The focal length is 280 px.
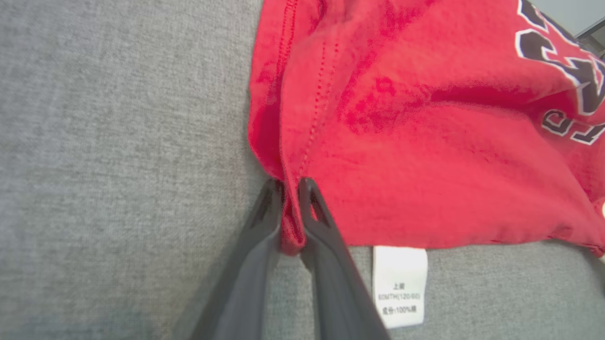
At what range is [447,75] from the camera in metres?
0.150

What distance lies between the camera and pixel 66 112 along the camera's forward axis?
0.253 feet

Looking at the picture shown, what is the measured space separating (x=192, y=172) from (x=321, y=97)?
0.183 ft

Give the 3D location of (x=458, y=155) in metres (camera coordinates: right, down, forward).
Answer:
(0.085, -0.008, 0.157)

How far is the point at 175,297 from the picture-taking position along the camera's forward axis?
0.078 m

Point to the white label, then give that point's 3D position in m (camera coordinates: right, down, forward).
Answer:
[398, 287], at (0.039, 0.048, 0.117)

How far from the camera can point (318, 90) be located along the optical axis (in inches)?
4.35

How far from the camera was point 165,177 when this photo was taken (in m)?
0.086

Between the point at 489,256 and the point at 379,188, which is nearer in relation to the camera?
the point at 379,188

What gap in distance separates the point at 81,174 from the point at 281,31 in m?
0.099

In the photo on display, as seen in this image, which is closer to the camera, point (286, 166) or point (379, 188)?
point (286, 166)

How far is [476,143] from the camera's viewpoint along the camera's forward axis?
0.163 metres

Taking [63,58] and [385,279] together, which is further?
[385,279]

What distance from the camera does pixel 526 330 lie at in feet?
0.506

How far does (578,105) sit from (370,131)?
0.519ft

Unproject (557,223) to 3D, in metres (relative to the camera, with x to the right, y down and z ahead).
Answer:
(0.159, 0.033, 0.179)

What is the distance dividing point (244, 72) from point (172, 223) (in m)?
0.067

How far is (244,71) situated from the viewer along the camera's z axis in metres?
0.115
